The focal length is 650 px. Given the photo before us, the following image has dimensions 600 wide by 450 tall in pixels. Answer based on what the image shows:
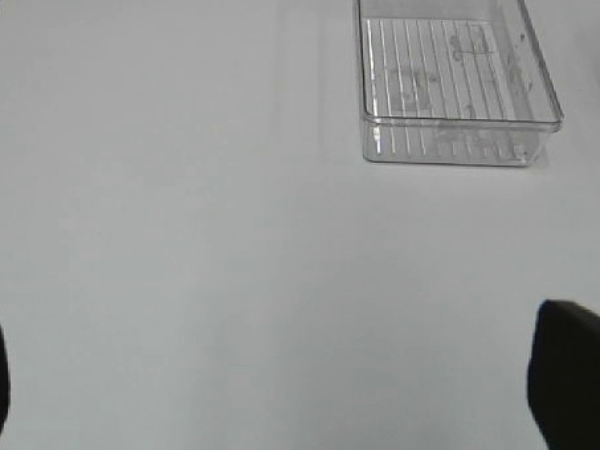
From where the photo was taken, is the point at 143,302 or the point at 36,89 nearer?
the point at 143,302

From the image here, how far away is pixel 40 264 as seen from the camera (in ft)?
1.347

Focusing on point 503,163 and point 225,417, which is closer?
point 225,417

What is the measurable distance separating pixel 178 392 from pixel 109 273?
0.092 meters

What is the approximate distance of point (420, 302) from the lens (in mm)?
409

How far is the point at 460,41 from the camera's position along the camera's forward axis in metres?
0.564

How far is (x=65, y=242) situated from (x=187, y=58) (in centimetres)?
19.7

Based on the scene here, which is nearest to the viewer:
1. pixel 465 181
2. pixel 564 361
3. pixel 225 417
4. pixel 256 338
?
pixel 564 361

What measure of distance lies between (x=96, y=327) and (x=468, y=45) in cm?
38.3

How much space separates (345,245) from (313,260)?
0.024 m

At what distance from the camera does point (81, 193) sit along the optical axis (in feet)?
1.462

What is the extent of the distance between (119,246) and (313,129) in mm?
171

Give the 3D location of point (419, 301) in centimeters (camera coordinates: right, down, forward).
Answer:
(7.3, 4.6, 40.9)

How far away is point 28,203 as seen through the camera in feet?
1.438

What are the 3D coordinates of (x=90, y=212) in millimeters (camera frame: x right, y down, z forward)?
(-141, -8, 436)

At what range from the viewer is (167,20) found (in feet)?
1.853

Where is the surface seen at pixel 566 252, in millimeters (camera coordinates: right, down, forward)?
(172, 17, 438)

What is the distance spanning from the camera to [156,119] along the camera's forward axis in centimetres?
49.1

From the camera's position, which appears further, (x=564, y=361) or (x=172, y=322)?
(x=172, y=322)

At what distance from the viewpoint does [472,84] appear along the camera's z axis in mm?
532

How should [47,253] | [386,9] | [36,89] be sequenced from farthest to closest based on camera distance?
[386,9] → [36,89] → [47,253]

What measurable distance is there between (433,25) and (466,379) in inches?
12.92

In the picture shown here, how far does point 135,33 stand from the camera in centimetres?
55.2
